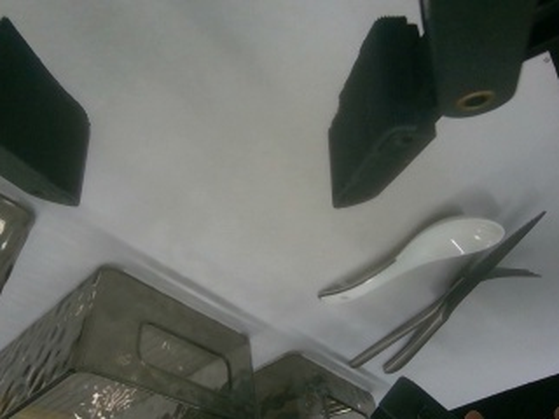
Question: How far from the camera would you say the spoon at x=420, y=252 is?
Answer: Approx. 10.9 inches

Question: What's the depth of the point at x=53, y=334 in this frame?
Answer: Approx. 9.4 inches

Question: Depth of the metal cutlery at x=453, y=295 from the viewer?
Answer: Approx. 12.7 inches

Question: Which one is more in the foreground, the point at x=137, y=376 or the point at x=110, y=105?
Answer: The point at x=110, y=105

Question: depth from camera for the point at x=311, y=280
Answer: Approx. 11.6 inches

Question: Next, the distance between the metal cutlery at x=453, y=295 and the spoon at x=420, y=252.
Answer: Approx. 3.0 inches

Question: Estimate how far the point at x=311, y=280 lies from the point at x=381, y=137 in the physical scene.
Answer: Approx. 9.2 inches

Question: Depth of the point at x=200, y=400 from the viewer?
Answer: Approx. 9.5 inches

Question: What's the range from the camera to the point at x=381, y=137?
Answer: Approx. 2.7 inches

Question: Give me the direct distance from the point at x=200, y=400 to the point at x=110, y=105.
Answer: Approx. 7.4 inches

